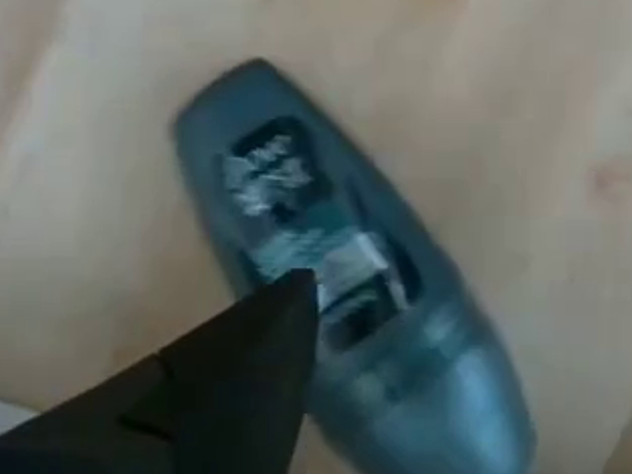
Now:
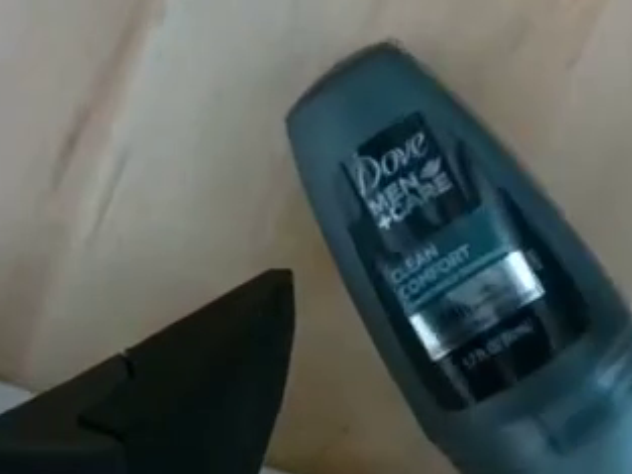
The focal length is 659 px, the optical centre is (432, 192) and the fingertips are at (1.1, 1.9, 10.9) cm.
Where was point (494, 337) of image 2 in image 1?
[340, 305]
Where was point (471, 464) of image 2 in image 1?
[325, 416]
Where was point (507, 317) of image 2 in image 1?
[353, 288]
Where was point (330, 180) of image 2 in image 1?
[207, 175]
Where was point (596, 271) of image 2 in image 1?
[431, 248]
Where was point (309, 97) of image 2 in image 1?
[189, 106]
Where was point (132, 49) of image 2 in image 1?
[31, 65]
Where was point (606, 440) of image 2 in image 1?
[438, 386]
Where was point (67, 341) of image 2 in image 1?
out of view
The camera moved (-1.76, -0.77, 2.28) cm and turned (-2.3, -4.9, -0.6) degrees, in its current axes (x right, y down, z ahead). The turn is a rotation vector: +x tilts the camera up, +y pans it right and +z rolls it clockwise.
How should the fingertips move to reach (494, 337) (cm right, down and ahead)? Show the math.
In image 1: (340, 305)
Lens distortion: small
With the camera's turn undone = (340, 305) rotated by (2.3, 4.9, 0.6) degrees = (396, 276)
Parallax in x = 396 − 494 = -98 px
Pixels from centre = 396 − 432 = -36 px
Depth = (focal length × move right − pixels from centre × move ahead) ÷ parallax = (659 × (-1.76) − (-36) × 2.28) ÷ (-98) = (-1159.84 − (-82.08)) ÷ (-98) = -1077.76 ÷ (-98) = 11.0 cm
Right of the camera = (x − centre x) × depth ÷ focal length = (494 − 432) × 11.0 ÷ 659 = 1.0 cm
Down from the camera = (y − centre y) × depth ÷ focal length = (337 − 192) × 11.0 ÷ 659 = 2.4 cm
Offset = (right, down, depth) − fingertips = (1.0, 2.4, 11.0) − (1.1, 1.9, 10.9) = (-0.1, 0.5, 0.1) cm
Between the fingers? yes
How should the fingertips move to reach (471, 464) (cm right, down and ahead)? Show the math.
In image 1: (325, 416)
Lens distortion: small
With the camera's turn undone = (325, 416) rotated by (2.3, 4.9, 0.6) degrees = (381, 384)
Parallax in x = 381 − 471 = -90 px
Pixels from centre = 381 − 432 = -51 px
Depth = (focal length × move right − pixels from centre × move ahead) ÷ parallax = (659 × (-1.76) − (-51) × 2.28) ÷ (-90) = (-1159.84 − (-116.28)) ÷ (-90) = -1043.56 ÷ (-90) = 11.6 cm
Right of the camera = (x − centre x) × depth ÷ focal length = (471 − 432) × 11.6 ÷ 659 = 0.7 cm
Down from the camera = (y − centre y) × depth ÷ focal length = (464 − 192) × 11.6 ÷ 659 = 4.8 cm
Offset = (right, down, depth) − fingertips = (0.7, 4.8, 11.6) − (1.1, 1.9, 10.9) = (-0.4, 2.9, 0.7) cm
Between the fingers? no
